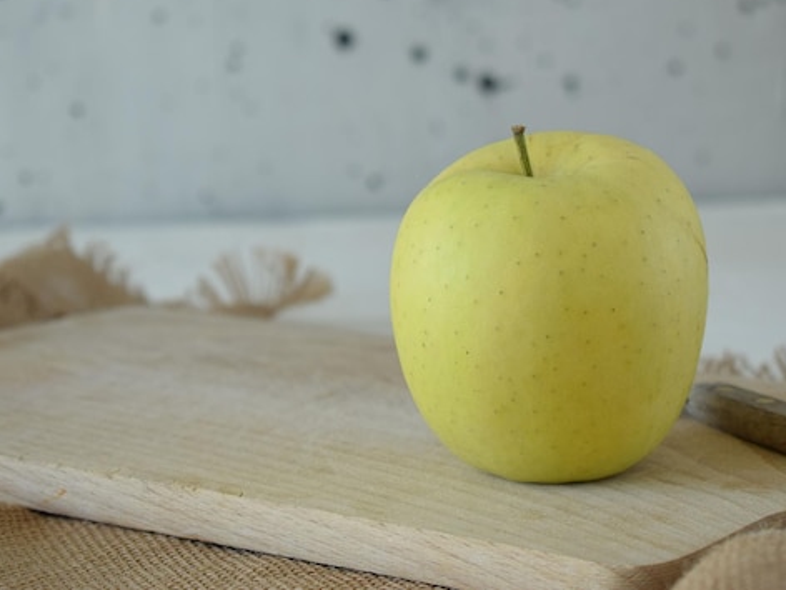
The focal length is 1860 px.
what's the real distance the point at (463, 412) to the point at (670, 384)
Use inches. 2 in
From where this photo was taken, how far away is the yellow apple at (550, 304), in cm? 44 cm
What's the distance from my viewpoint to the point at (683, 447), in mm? 478 mm
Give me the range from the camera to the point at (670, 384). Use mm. 457 mm
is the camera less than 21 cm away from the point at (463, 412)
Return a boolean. false
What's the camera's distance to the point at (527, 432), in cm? 45 cm
